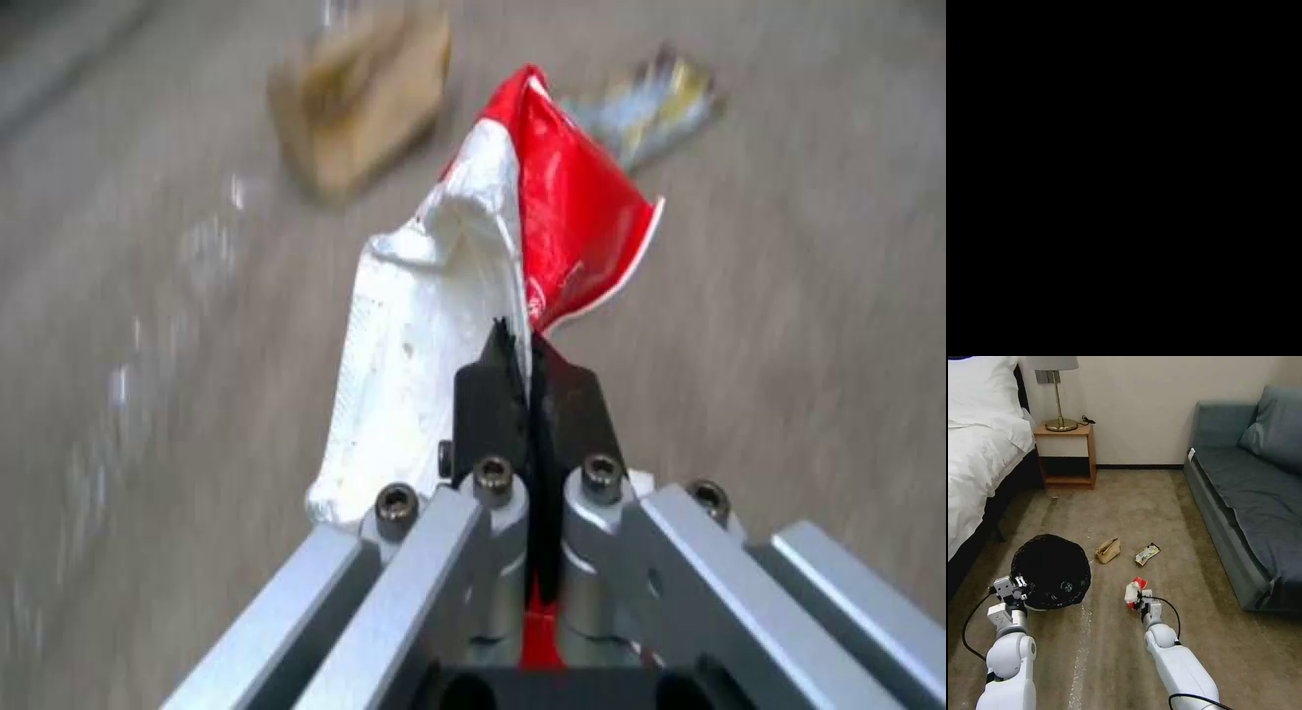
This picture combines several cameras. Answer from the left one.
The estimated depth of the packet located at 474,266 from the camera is 14.3 cm.
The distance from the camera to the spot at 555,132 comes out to 14.1 cm.
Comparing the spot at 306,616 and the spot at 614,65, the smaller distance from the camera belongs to the spot at 306,616.
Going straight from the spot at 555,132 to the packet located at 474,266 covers 3.8 cm.
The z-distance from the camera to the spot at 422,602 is 6.4 cm.
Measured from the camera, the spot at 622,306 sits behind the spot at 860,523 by 8.6 cm.
